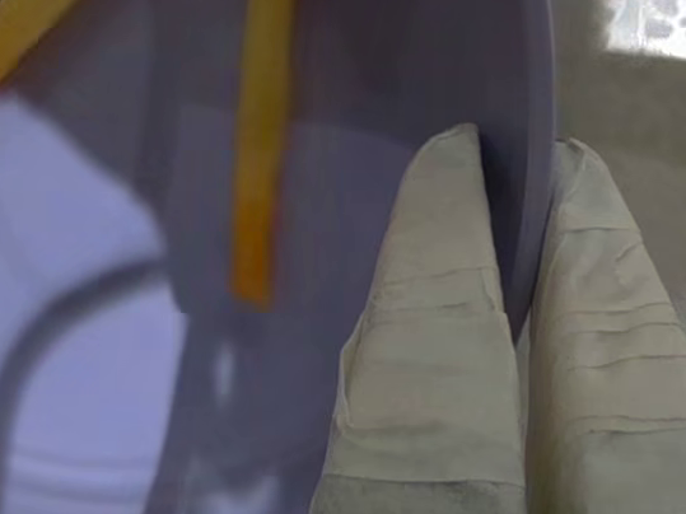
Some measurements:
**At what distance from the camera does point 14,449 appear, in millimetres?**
Approximately 198 millimetres

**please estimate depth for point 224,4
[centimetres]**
Approximately 15 centimetres

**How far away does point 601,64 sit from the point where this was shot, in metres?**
Approximately 0.13 metres

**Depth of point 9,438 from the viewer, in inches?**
Approximately 8 inches

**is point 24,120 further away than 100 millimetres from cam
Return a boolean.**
True

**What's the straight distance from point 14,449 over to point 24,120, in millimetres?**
Approximately 76 millimetres

